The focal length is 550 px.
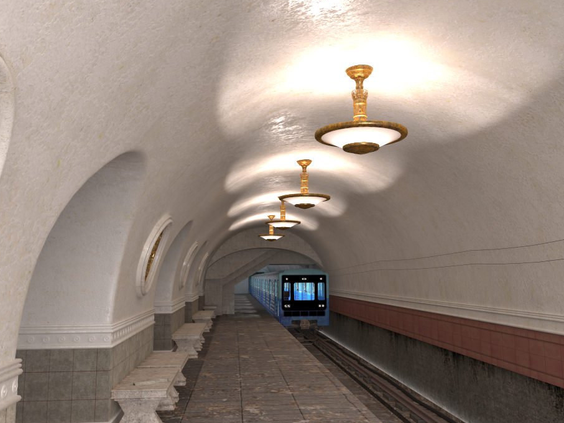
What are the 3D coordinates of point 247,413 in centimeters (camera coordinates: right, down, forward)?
(-44, 260, 716)

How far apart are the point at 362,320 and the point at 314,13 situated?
1489 cm

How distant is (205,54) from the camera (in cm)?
428

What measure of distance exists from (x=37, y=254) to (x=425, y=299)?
32.7ft

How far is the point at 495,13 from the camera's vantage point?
4.58 m

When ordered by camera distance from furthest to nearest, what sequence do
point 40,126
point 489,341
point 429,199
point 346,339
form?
point 346,339, point 429,199, point 489,341, point 40,126

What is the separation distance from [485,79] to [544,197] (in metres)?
1.96

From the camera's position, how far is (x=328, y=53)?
5517 millimetres

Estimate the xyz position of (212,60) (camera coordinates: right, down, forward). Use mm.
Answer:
(-562, -1234, 4479)

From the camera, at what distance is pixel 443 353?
1147cm

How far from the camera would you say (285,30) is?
4686mm

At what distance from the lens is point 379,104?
7.21 m

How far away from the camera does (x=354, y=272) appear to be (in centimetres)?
1910

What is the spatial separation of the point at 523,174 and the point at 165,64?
16.0 feet

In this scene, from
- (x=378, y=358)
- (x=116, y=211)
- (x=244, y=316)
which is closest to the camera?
(x=116, y=211)

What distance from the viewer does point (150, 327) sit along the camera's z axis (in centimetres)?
908

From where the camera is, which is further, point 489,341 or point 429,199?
point 429,199

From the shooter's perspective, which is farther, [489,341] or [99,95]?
[489,341]

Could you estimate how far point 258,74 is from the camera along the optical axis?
18.0ft

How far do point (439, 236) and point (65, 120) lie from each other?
8593 mm

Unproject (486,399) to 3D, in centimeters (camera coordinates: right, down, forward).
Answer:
(352, 322, 949)

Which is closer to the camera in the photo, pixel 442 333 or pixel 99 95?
pixel 99 95

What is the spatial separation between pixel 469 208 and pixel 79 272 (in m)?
5.89
